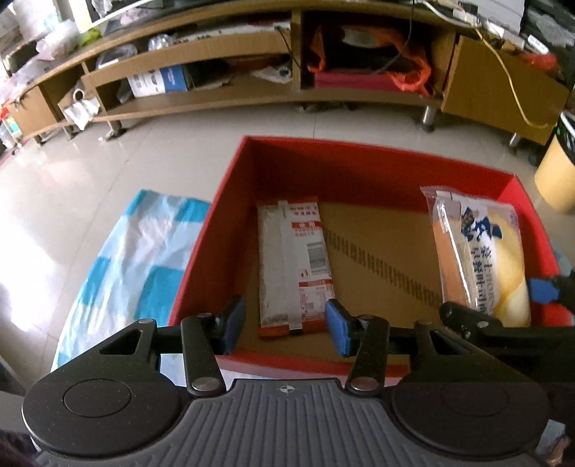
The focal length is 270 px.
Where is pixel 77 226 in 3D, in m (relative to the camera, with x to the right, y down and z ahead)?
(-0.621, -0.051, 0.620)

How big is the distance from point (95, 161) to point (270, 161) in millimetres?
901

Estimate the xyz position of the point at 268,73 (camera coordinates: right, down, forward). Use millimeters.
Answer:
(-55, -524, 709)

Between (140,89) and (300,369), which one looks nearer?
(300,369)

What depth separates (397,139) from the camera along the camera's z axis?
0.700m

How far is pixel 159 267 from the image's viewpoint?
22.7 cm

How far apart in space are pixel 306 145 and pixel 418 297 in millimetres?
161

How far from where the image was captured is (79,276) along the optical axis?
1.744 feet

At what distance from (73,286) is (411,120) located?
3.640 feet

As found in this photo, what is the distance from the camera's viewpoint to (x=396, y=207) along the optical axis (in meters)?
0.251

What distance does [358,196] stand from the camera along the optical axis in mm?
251

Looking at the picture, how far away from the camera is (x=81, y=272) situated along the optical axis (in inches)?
21.16

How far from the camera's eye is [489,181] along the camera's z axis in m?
0.209

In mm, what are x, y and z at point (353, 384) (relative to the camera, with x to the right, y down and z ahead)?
(17, 36, 60)

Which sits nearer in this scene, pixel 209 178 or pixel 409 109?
pixel 209 178

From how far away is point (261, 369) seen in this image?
138 mm

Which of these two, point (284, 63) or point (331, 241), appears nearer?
point (331, 241)

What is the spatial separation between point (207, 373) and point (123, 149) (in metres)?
0.972

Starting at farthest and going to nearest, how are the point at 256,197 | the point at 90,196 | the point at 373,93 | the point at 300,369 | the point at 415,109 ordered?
the point at 415,109, the point at 90,196, the point at 373,93, the point at 256,197, the point at 300,369

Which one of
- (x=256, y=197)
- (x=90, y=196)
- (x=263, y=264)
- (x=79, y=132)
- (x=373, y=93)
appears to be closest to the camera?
(x=263, y=264)

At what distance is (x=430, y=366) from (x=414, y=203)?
0.705 feet

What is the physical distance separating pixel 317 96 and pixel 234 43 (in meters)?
0.265

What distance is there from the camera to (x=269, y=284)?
0.673 feet
